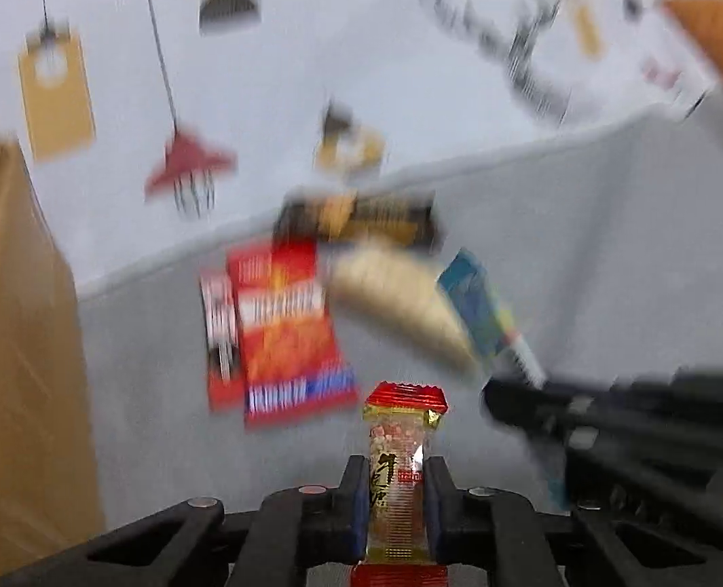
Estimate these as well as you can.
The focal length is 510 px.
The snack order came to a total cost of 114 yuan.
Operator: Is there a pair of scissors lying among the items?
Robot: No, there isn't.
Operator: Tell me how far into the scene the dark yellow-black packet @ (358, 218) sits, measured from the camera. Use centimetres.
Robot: 36.6 centimeters from the camera.
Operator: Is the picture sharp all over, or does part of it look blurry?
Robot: Much of the picture is blurry, especially the items further from the gripper.
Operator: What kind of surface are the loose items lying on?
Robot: A plain grey surface
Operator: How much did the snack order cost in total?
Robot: The snack order cost 114 yuan in total.
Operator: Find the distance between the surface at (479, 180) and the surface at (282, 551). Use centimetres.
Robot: My estimate is 39.5 centimeters.
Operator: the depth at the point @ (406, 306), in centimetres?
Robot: The point @ (406, 306) sits about 29.7 centimeters away.
